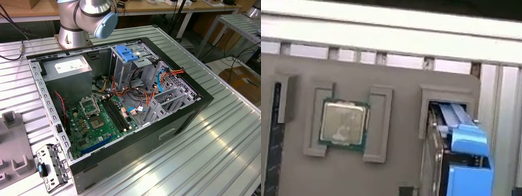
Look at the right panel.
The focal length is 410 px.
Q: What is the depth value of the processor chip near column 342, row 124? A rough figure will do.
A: 32 centimeters.
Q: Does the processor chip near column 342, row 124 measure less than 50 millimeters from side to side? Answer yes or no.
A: Yes.
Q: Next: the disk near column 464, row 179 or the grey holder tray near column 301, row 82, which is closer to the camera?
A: The disk.
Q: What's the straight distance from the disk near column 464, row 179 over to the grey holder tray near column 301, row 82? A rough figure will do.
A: 19 centimeters.
